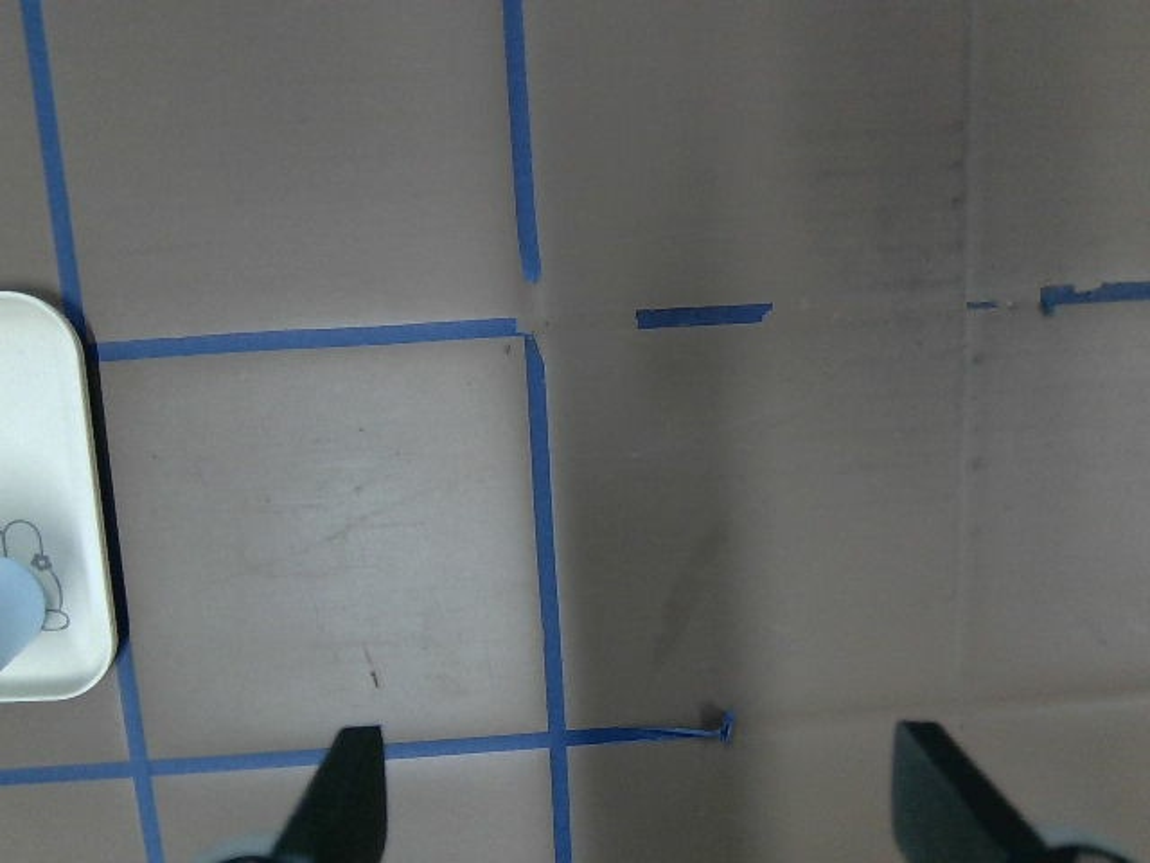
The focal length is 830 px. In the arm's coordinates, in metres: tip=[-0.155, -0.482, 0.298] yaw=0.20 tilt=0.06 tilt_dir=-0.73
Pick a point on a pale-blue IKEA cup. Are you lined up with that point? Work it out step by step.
Pale-blue IKEA cup: pixel (22, 594)
Spot straight below the gripper: (582, 454)
Offset right in the picture ≈ -0.301 m
Offset up in the picture ≈ -0.067 m
Picture right, in the arm's axes = (cos(yaw), sin(yaw)) = (cos(0.20), sin(0.20)) = (0.980, 0.199)
Picture up, in the arm's axes = (-sin(yaw), cos(yaw)) = (-0.199, 0.980)
Move = offset right × picture right + offset up × picture up = -0.301 × (0.980, 0.199) + (-0.067) × (-0.199, 0.980) = (-0.282, -0.126) m
New position = tip + move = (-0.155, -0.482) + (-0.282, -0.126) = (-0.437, -0.608) m
Length of the move = √((-0.282)² + (-0.126)²) = 0.309 m
Lined up (within 0.02 m)? 0.309 ≥ 0.02, so no
